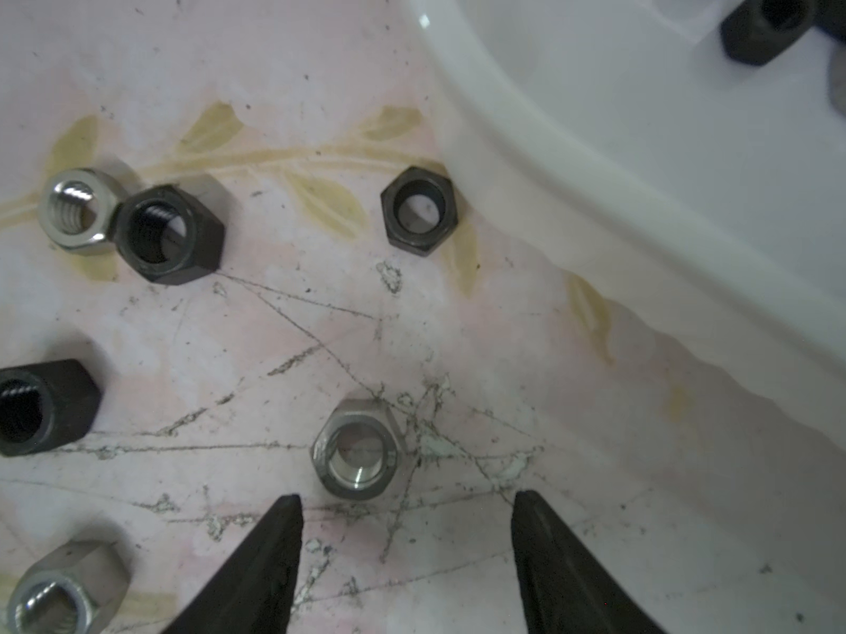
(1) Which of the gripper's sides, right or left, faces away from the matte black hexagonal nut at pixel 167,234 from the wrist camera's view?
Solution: Right.
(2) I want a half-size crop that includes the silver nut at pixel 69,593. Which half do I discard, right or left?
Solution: Right.
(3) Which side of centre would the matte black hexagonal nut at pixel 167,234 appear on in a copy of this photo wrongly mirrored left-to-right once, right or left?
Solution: Right.
